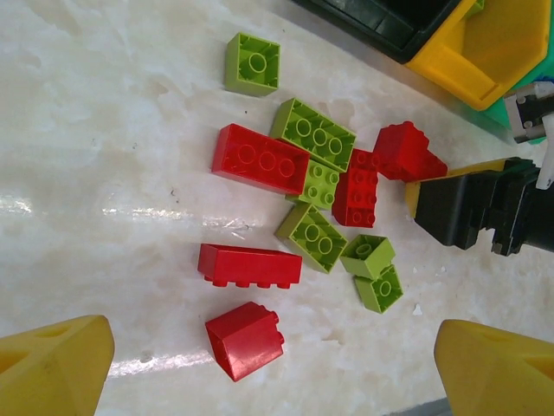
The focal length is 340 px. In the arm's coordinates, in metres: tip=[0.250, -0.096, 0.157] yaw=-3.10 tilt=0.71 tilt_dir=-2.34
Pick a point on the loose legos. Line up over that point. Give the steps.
Loose legos: at (320, 186)
Spot straight below the gripper: (154, 265)
Error right in the image ≈ 0.116 m
Error up in the image ≈ 0.054 m
Image right, in the arm's axes = (cos(yaw), sin(yaw)) = (cos(-3.10), sin(-3.10)) = (-0.999, -0.042)
Image up, in the arm's axes = (-sin(yaw), cos(yaw)) = (0.042, -0.999)
Move = error right × image right + error up × image up = 0.116 × (-0.999, -0.042) + 0.054 × (0.042, -0.999) = (-0.114, -0.059) m
Target = tip + move = (0.250, -0.096) + (-0.114, -0.059) = (0.136, -0.155) m
Distance to move = √((-0.114)² + (-0.059)²) = 0.128 m
Already lined up (within 0.02 m)? 0.128 ≥ 0.02, so no
